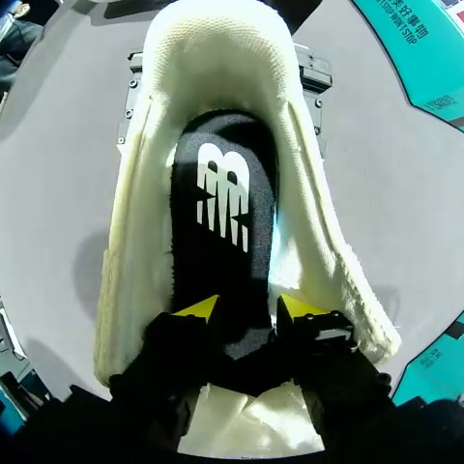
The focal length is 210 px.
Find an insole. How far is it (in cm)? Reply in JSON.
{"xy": [224, 171], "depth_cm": 10.5}
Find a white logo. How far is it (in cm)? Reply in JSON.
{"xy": [231, 193], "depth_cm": 10.6}
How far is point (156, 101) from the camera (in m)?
0.06
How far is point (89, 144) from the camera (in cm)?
12.9
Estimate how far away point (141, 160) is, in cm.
6.5
